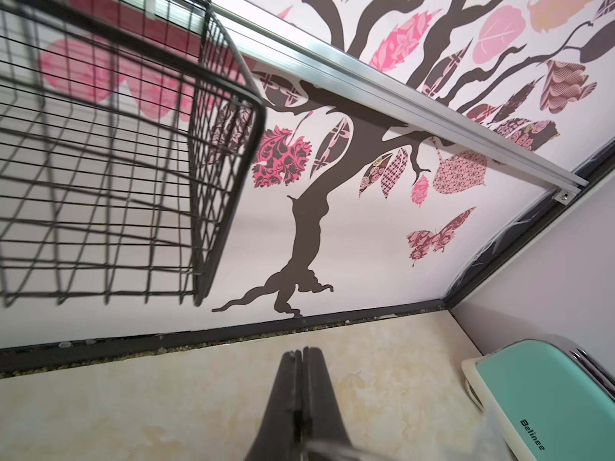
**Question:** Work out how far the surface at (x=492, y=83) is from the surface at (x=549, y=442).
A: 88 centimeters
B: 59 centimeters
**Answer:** B: 59 centimeters

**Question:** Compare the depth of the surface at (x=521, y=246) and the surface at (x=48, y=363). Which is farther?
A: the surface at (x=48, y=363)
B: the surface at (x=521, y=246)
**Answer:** B: the surface at (x=521, y=246)

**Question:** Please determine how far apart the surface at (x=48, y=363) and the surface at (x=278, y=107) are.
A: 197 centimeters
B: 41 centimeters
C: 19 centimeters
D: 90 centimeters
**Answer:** B: 41 centimeters

